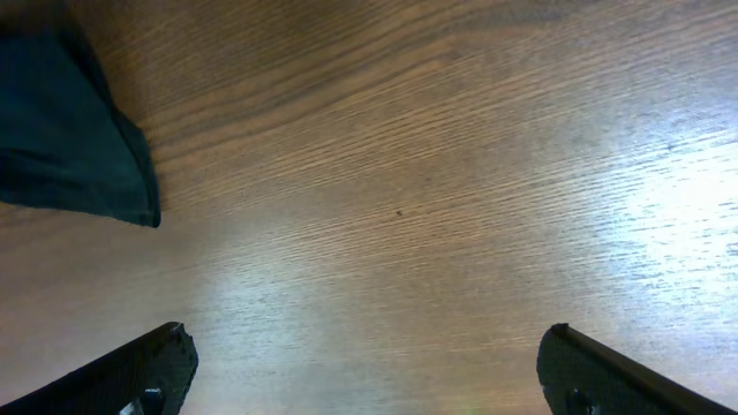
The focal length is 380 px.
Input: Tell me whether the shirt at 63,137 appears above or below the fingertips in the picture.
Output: above
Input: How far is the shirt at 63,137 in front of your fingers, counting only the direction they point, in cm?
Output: 16.5 cm
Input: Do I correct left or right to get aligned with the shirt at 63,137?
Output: left
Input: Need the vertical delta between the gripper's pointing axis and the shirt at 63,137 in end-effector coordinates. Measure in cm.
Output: 1.1 cm up
